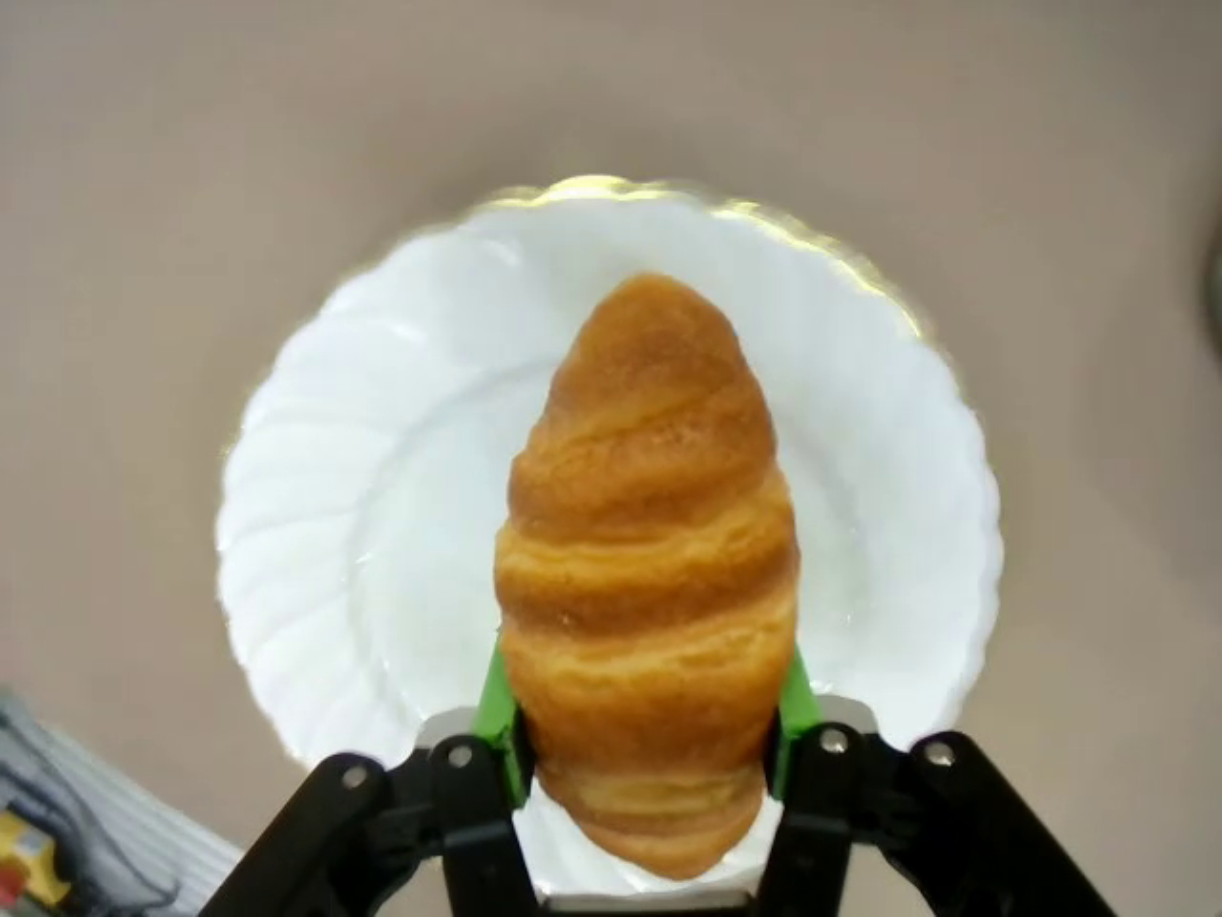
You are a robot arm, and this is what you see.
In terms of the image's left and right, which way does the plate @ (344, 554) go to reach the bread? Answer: Right.
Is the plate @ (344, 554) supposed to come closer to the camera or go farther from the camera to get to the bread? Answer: Closer.
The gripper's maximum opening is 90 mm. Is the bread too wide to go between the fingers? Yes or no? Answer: No.
